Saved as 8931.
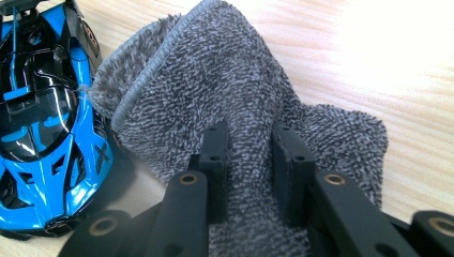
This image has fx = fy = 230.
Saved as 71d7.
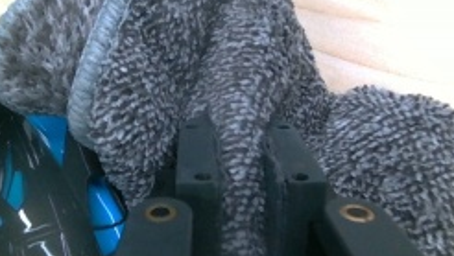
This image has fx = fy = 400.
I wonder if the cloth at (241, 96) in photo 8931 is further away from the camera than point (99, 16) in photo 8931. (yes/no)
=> No.
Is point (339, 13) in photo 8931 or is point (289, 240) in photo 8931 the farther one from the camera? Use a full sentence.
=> For point (339, 13) in photo 8931 versus point (289, 240) in photo 8931, the deeper object is point (339, 13) in photo 8931.
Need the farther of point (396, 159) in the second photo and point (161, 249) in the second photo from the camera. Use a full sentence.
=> Between point (161, 249) in the second photo and point (396, 159) in the second photo, the one that lies farther from the camera is point (396, 159) in the second photo.
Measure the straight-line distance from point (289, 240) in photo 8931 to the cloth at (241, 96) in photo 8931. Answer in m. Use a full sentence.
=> The segment joining point (289, 240) in photo 8931 and the cloth at (241, 96) in photo 8931 has a length of 0.050 m.
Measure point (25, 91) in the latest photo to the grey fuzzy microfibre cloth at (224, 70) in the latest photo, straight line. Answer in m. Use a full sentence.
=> The direct distance between point (25, 91) in the latest photo and the grey fuzzy microfibre cloth at (224, 70) in the latest photo works out to 0.042 m.
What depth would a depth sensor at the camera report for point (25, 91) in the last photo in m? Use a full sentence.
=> Point (25, 91) in the last photo appears at a camera distance of 0.082 m.
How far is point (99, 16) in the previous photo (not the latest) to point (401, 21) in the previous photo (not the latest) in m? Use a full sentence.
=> Measured in 3D, the distance from point (99, 16) in the previous photo (not the latest) to point (401, 21) in the previous photo (not the latest) is 0.237 m.
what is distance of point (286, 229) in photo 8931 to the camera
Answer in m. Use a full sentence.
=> Measured from the camera, point (286, 229) in photo 8931 is 0.073 m away.
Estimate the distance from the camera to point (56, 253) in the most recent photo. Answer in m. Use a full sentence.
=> Measured from the camera, point (56, 253) in the most recent photo is 0.077 m away.
